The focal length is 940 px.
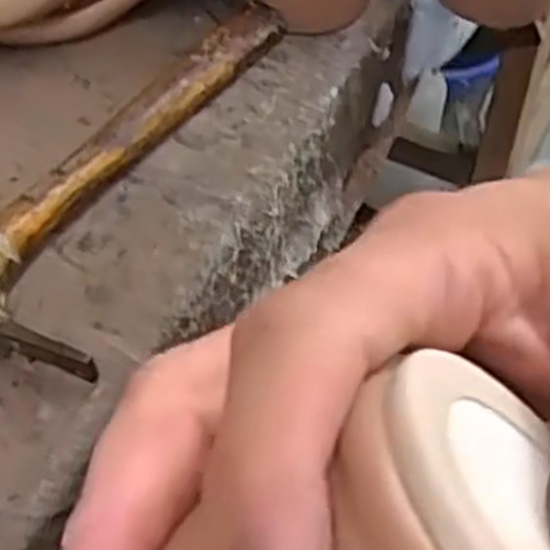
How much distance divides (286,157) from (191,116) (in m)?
0.054

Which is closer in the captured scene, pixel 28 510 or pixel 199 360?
pixel 199 360

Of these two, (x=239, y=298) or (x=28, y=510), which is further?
(x=239, y=298)

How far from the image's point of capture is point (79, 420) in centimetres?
38.5

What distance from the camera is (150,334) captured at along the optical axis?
1.342 ft

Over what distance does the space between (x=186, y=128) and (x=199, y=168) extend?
0.025 metres

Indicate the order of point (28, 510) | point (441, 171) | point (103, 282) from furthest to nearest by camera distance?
point (441, 171) > point (103, 282) > point (28, 510)

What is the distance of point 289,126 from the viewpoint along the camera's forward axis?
0.466m

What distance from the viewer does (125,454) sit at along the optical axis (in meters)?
0.155

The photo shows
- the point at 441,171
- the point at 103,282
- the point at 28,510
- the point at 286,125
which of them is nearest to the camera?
the point at 28,510

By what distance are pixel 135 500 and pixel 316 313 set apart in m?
0.045

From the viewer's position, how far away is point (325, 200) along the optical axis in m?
0.525

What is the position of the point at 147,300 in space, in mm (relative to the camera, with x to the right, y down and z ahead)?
(-57, 11, 417)

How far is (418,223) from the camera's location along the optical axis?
0.157 m

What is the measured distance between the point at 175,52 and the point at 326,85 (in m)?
0.084

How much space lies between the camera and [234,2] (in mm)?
516

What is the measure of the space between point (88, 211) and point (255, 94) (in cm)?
10.7

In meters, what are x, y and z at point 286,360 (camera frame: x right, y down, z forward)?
(0.002, 0.011, 0.127)

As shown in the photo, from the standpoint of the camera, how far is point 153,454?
0.155 metres

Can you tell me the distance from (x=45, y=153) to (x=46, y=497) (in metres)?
0.181

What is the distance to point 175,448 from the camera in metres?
0.156

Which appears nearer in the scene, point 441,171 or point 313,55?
point 313,55

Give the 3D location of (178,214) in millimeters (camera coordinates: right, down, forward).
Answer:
(-45, -29, 441)
